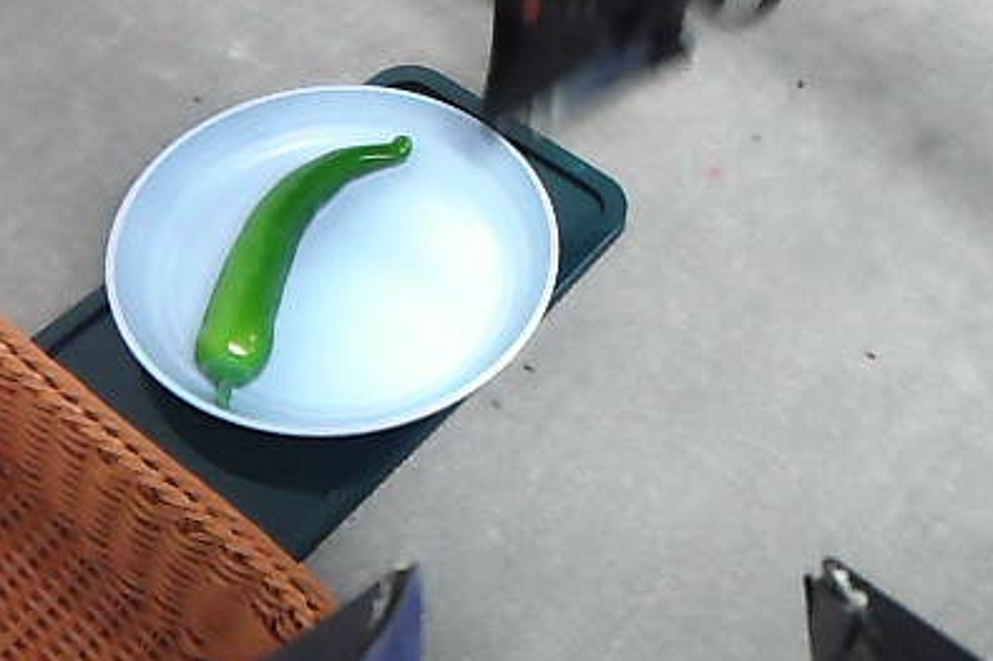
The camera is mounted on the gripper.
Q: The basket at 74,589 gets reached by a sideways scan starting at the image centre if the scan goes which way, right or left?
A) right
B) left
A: B)
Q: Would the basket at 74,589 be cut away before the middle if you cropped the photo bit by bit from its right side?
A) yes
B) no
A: B)
